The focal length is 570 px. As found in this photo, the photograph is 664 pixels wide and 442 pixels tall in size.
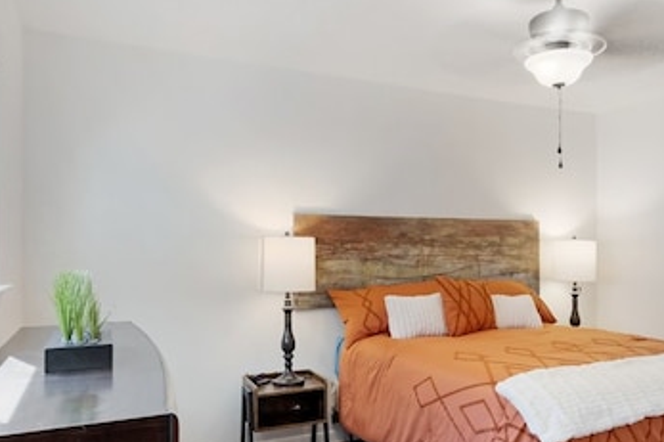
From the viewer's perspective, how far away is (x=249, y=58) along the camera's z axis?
356 centimetres

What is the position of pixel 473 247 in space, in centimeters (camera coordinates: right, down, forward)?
(105, 20, 413)

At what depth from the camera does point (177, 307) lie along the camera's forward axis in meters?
3.40

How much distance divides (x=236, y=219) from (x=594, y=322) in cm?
306

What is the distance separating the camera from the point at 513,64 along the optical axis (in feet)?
11.3

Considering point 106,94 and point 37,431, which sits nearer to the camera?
point 37,431

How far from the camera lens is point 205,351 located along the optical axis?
344cm

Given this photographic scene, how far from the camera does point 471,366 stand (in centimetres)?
251

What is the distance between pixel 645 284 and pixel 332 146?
262 centimetres

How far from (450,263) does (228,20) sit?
2159 millimetres

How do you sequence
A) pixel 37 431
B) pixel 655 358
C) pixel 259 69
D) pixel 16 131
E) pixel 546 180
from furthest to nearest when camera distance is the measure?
1. pixel 546 180
2. pixel 259 69
3. pixel 16 131
4. pixel 655 358
5. pixel 37 431

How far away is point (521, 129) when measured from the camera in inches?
173

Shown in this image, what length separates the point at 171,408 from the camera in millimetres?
1230

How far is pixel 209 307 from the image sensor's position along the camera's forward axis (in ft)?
11.4

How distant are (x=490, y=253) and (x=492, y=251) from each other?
2cm

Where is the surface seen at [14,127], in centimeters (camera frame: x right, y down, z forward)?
(-147, -43, 289)

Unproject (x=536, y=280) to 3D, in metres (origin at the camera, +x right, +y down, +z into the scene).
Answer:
(1.62, 0.47, 4.34)

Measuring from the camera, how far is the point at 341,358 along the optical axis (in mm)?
3497

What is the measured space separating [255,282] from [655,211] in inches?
118

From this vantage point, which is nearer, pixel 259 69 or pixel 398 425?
pixel 398 425

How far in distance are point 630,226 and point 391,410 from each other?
2.73m

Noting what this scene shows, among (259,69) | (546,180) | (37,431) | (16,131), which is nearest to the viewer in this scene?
(37,431)

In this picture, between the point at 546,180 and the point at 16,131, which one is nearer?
the point at 16,131
